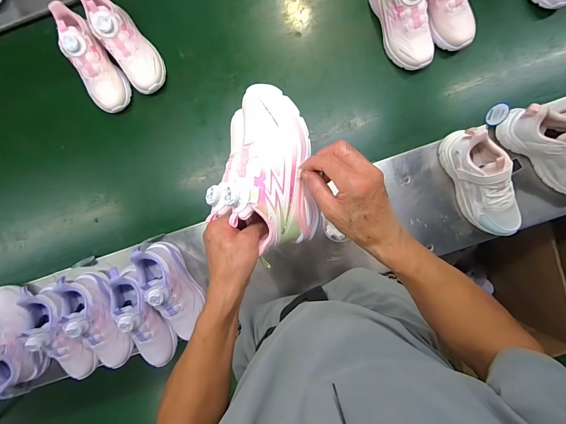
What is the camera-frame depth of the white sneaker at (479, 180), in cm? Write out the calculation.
Opposite edges: (463, 130), (507, 236)
Real size across the view: about 22.9 cm
Size in the image = sqrt((507 - 463)^2 + (236 - 130)^2) = 115 px
Focal length: about 300 px
Depth = focal length * real size / size in the image = 300 * 22.9 / 115 = 59.7 cm
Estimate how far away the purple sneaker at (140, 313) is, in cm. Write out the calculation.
Opposite edges: (109, 270), (167, 363)
Real size across the view: about 22.4 cm
Size in the image = sqrt((167 - 109)^2 + (363 - 270)^2) = 110 px
Depth = focal length * real size / size in the image = 300 * 22.4 / 110 = 61.1 cm
